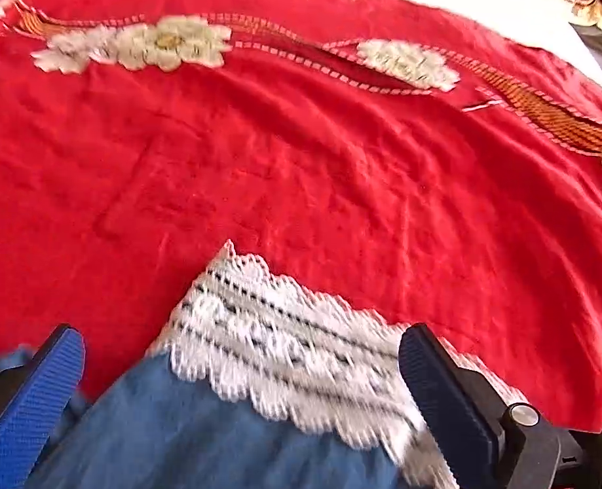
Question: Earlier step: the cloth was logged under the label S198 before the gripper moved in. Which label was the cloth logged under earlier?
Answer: S198

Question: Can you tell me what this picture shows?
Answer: A gripper's dark fingers are at a blue cloth edged with white lace, lying over a large red cloth decorated with cream flowers and patterned trim.

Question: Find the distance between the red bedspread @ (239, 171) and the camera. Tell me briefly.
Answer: From the viewpoint of this photo, the red bedspread @ (239, 171) is 241 millimeters away.

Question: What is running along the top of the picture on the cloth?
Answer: Cream flower decorations and patterned trim

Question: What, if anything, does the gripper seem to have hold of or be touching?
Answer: Blue fabric with white lace trim

